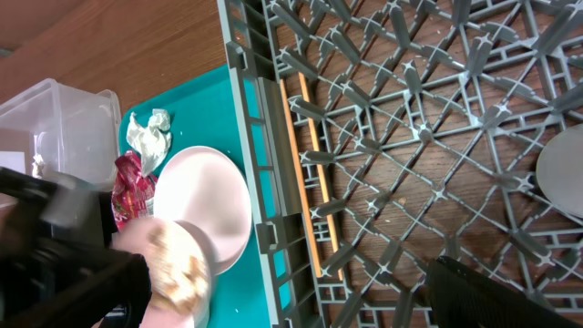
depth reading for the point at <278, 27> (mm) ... 391
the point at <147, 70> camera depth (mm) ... 515
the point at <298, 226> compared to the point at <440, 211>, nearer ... point at <440, 211>
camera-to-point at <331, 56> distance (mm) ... 351
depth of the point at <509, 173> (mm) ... 262
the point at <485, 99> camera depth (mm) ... 277
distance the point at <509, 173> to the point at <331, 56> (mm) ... 219
